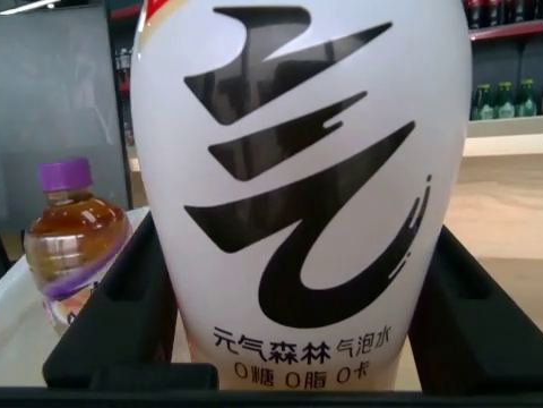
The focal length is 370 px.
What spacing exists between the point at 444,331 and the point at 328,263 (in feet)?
0.109

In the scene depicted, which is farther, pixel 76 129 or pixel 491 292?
pixel 76 129

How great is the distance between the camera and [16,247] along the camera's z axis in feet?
1.989

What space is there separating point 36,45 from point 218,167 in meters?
0.561

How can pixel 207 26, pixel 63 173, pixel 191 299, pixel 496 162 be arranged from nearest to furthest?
pixel 207 26 < pixel 191 299 < pixel 63 173 < pixel 496 162

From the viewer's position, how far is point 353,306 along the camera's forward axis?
0.074 metres

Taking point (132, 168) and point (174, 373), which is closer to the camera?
point (174, 373)

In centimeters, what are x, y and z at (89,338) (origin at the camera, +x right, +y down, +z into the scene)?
(-3.4, 2.5, 6.9)

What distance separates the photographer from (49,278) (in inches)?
8.28

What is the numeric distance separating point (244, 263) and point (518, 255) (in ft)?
1.735

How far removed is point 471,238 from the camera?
496 millimetres

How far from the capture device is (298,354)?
0.078 m

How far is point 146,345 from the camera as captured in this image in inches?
2.74

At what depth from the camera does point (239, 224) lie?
0.214 feet

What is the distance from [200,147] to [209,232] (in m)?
0.016

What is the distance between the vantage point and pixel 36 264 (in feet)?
0.695

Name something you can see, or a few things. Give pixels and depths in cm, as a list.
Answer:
- purple-capped bottle (75,243): 21.4 cm

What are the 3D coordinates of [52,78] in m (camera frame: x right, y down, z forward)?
(-0.300, -0.171, 0.493)
